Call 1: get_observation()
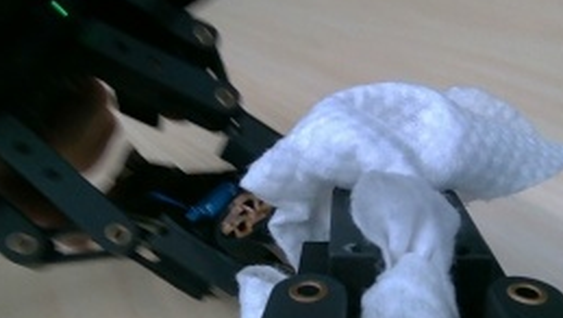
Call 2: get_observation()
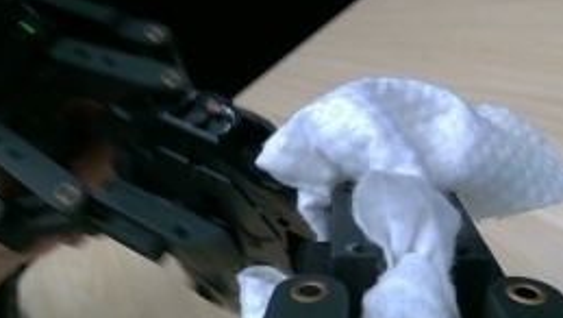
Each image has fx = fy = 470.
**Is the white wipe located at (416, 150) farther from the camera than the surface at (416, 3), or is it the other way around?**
surface at (416, 3)

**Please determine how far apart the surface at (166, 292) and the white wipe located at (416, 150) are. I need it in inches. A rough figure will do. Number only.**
11

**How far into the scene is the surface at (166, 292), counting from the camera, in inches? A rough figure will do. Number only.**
13

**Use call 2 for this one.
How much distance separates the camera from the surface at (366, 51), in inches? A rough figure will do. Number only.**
19

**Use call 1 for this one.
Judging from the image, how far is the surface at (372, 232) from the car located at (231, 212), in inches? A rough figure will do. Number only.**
3

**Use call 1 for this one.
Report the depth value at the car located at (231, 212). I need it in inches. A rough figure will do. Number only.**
6

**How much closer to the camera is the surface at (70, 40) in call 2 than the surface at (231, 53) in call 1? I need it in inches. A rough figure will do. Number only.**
10

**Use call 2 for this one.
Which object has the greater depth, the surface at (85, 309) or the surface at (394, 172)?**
surface at (85, 309)

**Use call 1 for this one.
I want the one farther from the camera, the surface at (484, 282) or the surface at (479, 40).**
surface at (479, 40)

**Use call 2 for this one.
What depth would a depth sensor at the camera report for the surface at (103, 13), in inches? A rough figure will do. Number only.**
7

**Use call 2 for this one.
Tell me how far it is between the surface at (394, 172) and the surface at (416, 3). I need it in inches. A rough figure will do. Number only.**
18

